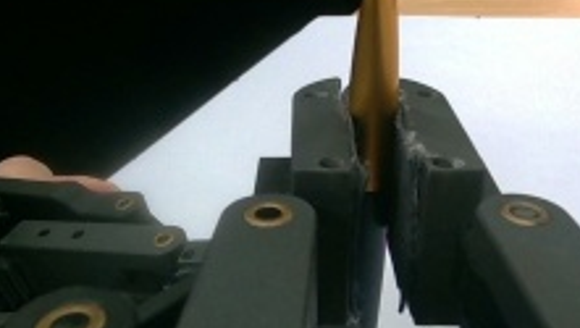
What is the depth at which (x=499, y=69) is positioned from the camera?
380mm

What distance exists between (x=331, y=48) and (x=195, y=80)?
0.840 metres

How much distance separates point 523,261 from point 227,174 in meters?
0.368

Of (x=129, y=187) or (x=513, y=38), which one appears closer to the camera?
(x=513, y=38)

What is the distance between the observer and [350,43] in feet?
1.686

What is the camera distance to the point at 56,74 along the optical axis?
3.662ft

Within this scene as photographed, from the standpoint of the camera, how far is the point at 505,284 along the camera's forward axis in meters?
0.065

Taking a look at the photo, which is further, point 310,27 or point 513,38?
point 310,27

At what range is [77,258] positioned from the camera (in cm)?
14.0

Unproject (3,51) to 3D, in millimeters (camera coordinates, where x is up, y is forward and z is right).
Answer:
(203, 1051, -509)

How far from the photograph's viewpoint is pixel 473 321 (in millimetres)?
78

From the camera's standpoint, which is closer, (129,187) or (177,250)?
(177,250)

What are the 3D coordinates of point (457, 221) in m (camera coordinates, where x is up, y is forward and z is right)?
(-0.008, 0.081, 0.024)

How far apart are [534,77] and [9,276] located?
0.320m

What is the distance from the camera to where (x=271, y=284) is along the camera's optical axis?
0.203 ft

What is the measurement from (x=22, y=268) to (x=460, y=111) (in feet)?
0.930

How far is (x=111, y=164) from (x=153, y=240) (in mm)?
1127

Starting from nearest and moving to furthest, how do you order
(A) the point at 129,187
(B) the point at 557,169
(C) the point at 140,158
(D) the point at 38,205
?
(D) the point at 38,205 → (B) the point at 557,169 → (A) the point at 129,187 → (C) the point at 140,158

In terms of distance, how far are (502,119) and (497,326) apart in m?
0.287

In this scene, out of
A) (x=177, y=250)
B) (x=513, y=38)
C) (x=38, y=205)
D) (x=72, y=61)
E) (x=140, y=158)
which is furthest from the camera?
(x=72, y=61)

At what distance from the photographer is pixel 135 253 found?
0.438 feet

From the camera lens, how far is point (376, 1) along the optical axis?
9.4cm

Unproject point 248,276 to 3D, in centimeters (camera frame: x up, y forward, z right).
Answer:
(-1.2, 6.3, -0.4)
